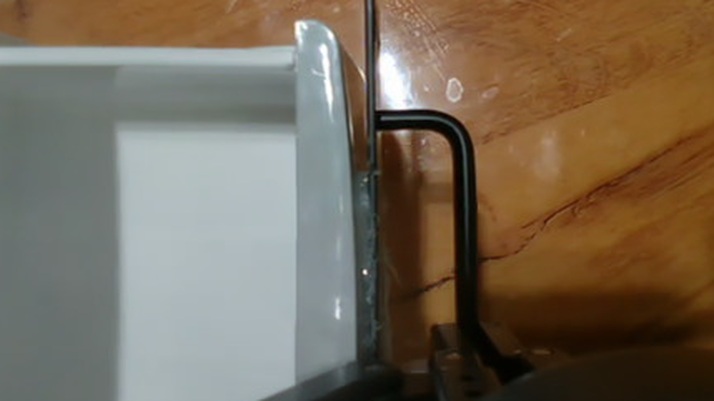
Let me know the depth of point column 649, row 132. [millimeters] Reply in plain English. Answer: Point column 649, row 132 appears at a camera distance of 364 mm.
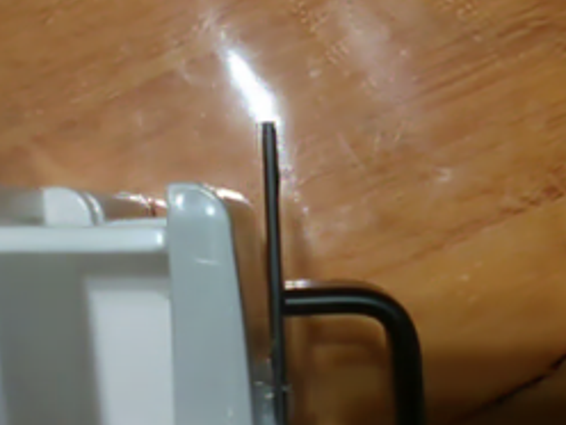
Let me know the depth of point column 345, row 115. [millimeters] Reply in plain English. Answer: Point column 345, row 115 appears at a camera distance of 376 mm.
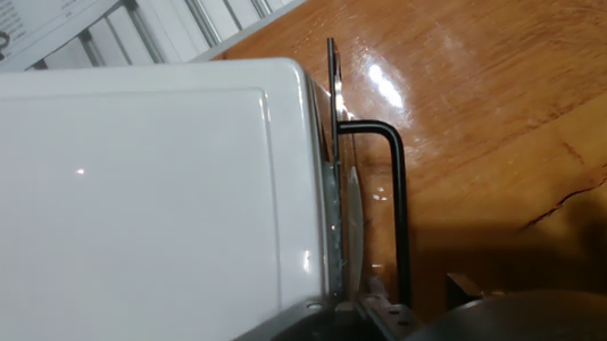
Let me know the depth of point column 269, row 34. [millimeters] Reply in plain English. Answer: Point column 269, row 34 appears at a camera distance of 392 mm.
